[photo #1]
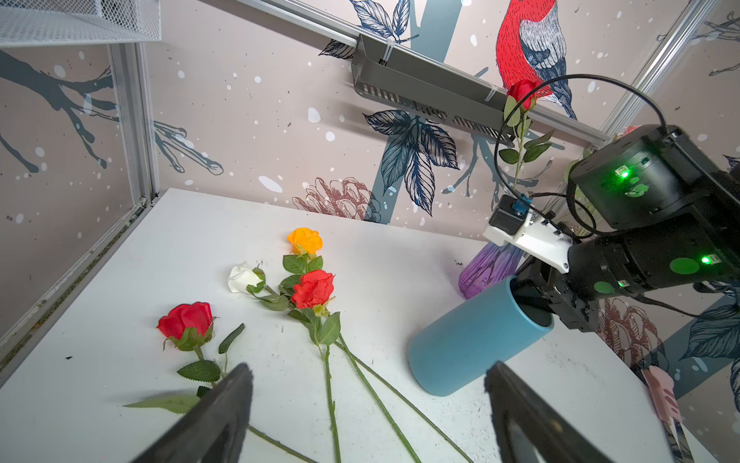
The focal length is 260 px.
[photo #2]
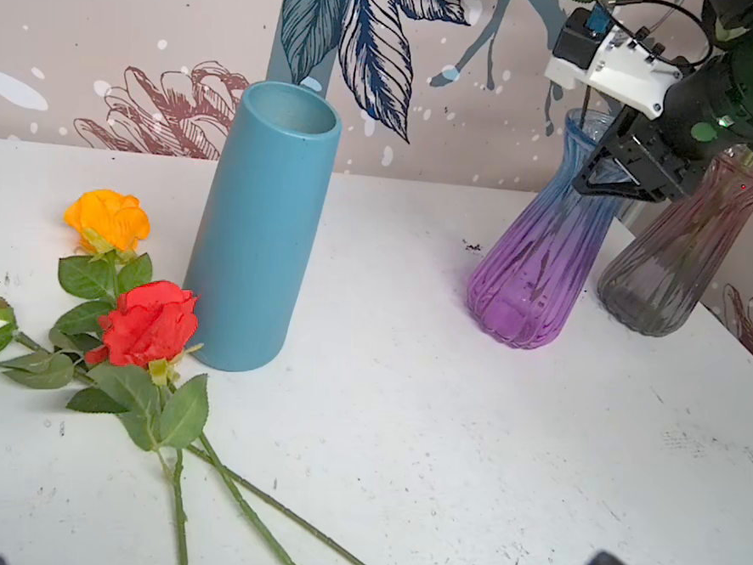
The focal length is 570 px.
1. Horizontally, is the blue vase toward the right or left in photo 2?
left
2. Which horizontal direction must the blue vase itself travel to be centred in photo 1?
left
